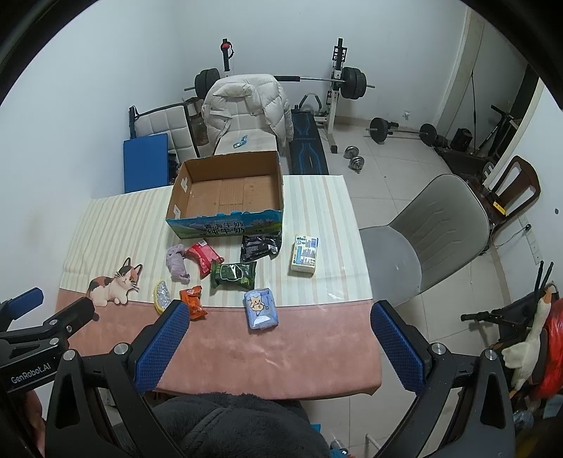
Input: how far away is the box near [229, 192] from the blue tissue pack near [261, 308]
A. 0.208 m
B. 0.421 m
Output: B
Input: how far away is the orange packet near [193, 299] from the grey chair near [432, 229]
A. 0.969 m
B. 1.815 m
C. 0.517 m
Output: A
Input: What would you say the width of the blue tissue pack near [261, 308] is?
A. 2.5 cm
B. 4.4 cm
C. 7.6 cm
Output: C
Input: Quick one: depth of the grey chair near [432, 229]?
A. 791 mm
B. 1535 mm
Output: A
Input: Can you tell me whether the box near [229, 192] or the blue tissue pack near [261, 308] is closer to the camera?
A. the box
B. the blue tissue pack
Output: B
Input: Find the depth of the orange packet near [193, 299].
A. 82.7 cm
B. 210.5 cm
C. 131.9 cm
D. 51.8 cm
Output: D
